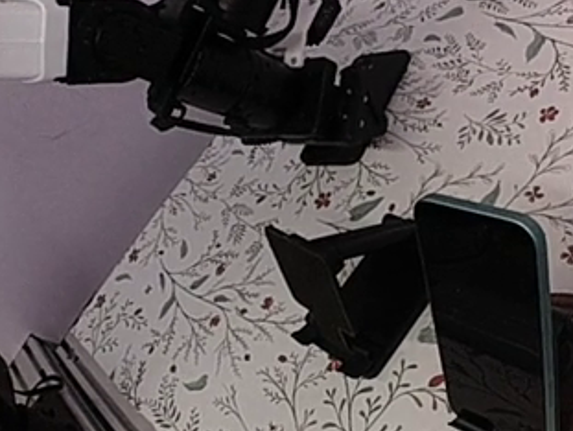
1. how far apart point (115, 48) and point (514, 354)
[millimetres] Roughly is fine. Just the number.
300
2. Can you tell if point (548, 349) is closer to the camera than point (295, 295)? Write 1 for yes and 0 for no.
1
3. I need to know: is point (115, 48) nearer the camera than point (527, 356) is? Write 1 for yes and 0 for no.
0
4. Need depth of point (514, 354) from the camera. [millimetres] Roughly is fine. Just the number.
281
